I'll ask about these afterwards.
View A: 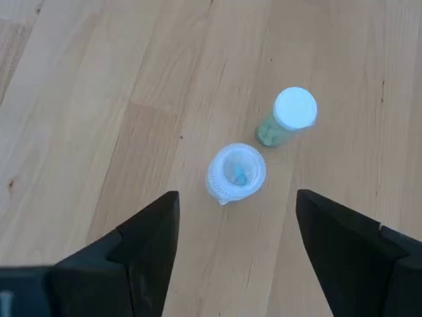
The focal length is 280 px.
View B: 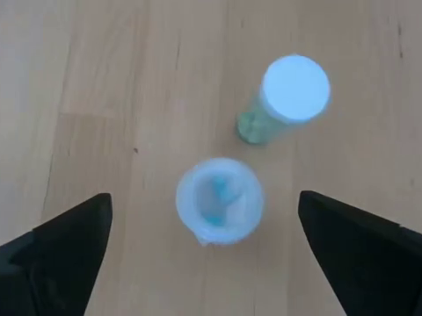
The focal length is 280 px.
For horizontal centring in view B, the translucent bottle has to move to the left.
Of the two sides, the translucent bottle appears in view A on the right.
